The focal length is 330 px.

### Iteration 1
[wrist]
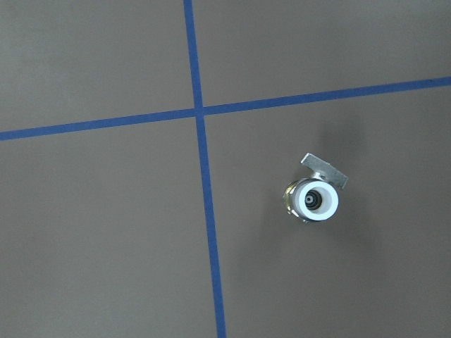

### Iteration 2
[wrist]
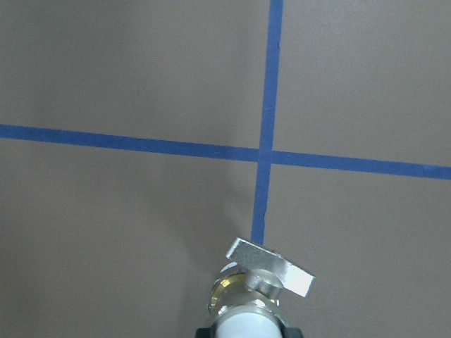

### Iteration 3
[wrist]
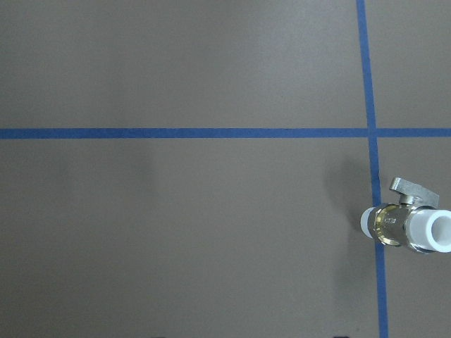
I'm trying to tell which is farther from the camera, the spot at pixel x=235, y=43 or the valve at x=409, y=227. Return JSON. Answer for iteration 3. {"estimate": "spot at pixel x=235, y=43"}
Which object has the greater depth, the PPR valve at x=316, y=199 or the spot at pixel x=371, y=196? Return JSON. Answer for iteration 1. {"estimate": "spot at pixel x=371, y=196"}
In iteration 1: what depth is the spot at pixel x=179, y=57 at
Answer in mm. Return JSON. {"estimate_mm": 387}
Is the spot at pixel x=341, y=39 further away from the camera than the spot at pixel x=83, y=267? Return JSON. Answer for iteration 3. {"estimate": true}
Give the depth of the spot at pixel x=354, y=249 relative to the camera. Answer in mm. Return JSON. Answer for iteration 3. {"estimate_mm": 344}
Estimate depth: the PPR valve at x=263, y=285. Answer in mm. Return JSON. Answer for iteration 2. {"estimate_mm": 174}
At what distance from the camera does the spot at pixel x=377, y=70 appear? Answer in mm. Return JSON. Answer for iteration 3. {"estimate_mm": 362}
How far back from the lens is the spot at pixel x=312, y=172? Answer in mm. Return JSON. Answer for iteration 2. {"estimate_mm": 248}
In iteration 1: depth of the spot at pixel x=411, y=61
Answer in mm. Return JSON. {"estimate_mm": 378}
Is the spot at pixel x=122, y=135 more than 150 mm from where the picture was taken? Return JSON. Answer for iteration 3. {"estimate": true}
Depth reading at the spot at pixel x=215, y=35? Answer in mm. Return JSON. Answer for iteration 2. {"estimate_mm": 244}
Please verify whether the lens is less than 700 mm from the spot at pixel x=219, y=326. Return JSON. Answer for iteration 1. {"estimate": true}
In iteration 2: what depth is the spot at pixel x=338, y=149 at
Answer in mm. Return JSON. {"estimate_mm": 248}
